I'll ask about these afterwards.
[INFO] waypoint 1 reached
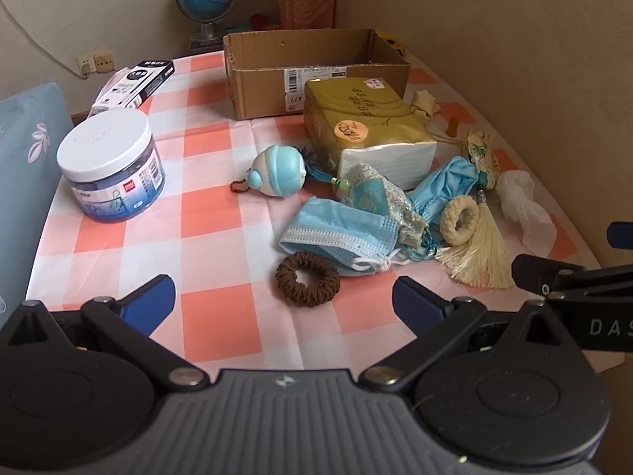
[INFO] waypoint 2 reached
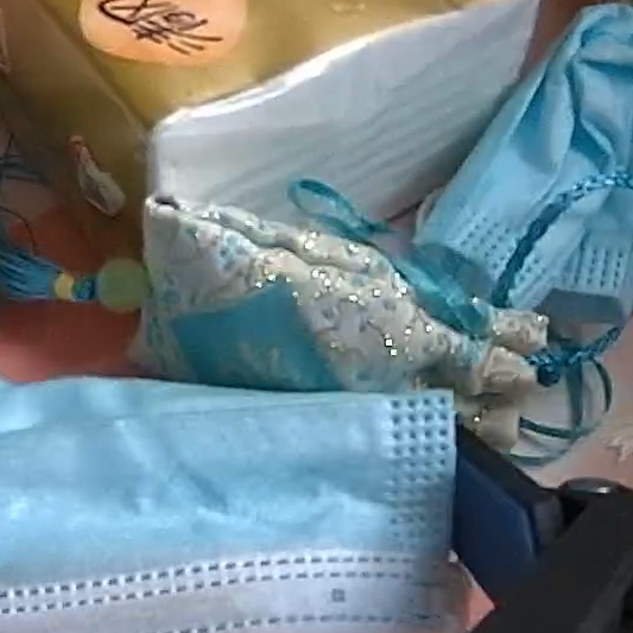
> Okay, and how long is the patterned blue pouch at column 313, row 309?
2.7 inches or so.
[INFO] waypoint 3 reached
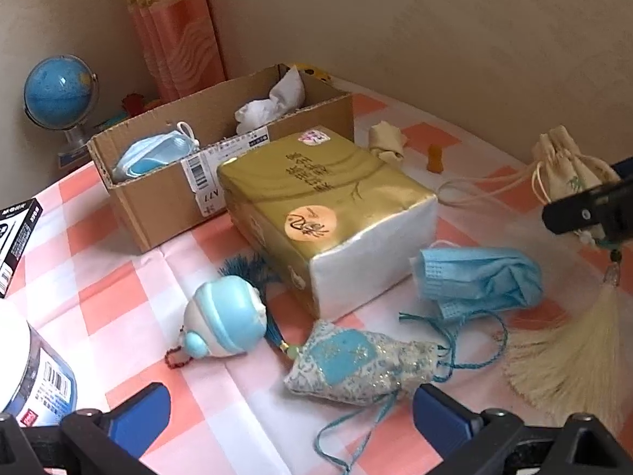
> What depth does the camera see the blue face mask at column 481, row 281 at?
Depth: 8.4 inches.
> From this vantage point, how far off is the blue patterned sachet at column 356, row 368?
It's about 7.9 inches away.
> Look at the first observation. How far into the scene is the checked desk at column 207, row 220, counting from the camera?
About 11.6 inches.
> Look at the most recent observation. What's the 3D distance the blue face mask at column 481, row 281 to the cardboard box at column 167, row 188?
About 9.1 inches apart.
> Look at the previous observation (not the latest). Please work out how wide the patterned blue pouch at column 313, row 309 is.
Roughly 1.0 inches.
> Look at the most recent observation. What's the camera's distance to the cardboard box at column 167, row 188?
About 11.6 inches from the camera.
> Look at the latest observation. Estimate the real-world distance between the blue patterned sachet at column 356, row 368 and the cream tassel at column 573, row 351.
approx 5.5 inches
